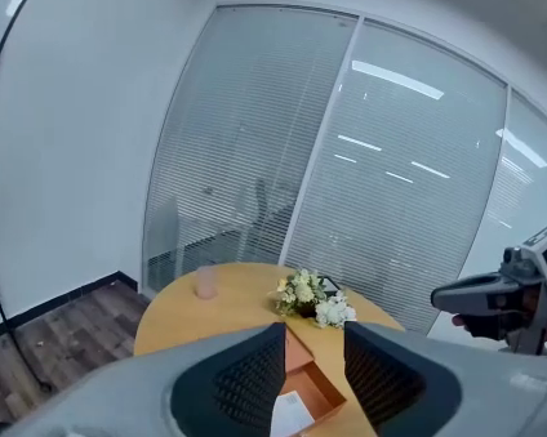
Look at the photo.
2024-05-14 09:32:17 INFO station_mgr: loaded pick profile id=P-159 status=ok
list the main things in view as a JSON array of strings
["round wooden table", "pink cup", "white and yellow flowers", "open orange box", "glass partition with blinds", "gripper"]
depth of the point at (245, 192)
122.2 centimetres.
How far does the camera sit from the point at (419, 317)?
96.5 centimetres.
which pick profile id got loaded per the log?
P-159
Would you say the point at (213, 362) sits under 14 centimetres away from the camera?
Yes.
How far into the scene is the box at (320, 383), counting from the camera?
37.6 centimetres.
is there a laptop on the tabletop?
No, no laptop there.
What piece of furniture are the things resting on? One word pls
table
